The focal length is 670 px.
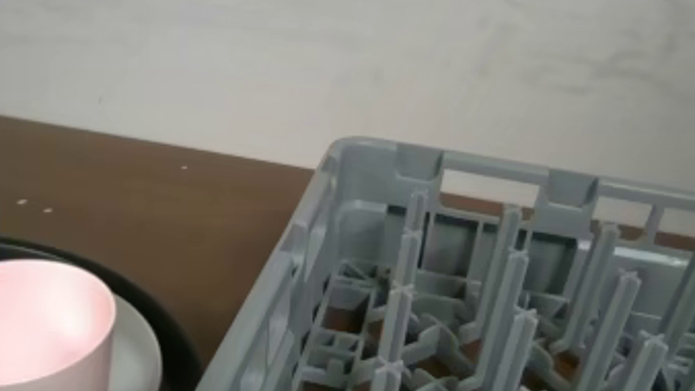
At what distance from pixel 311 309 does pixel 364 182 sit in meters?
0.102

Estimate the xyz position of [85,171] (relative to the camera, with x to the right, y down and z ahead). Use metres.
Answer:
(-0.233, -0.021, 0.583)

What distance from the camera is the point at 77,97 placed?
65.7 centimetres

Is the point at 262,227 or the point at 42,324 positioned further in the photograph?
the point at 262,227

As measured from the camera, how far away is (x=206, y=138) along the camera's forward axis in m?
0.653

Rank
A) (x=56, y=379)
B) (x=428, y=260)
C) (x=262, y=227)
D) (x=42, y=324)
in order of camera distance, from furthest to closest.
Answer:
(x=262, y=227)
(x=428, y=260)
(x=42, y=324)
(x=56, y=379)

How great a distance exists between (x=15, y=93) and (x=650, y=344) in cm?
62.1

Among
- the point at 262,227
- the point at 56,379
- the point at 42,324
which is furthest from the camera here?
the point at 262,227

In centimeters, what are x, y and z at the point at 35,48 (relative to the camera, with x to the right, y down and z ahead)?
(-30.3, -14.3, 64.2)

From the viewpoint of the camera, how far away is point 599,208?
1.546 feet

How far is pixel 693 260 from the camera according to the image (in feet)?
1.298

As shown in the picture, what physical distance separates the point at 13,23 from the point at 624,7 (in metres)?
0.548

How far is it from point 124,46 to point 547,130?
1.297 ft

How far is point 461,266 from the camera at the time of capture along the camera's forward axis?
469 millimetres

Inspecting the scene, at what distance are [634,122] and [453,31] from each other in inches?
6.78

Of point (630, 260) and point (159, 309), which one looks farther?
point (630, 260)

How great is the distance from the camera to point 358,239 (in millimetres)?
454

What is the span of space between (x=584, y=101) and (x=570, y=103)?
0.038ft

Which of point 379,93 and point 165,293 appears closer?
point 165,293

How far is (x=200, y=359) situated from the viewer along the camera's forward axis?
34.3 centimetres

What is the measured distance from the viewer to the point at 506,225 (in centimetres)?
38.7

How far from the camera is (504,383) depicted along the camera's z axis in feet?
1.025

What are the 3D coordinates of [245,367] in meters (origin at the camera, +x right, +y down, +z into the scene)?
(-0.037, 0.062, 0.236)
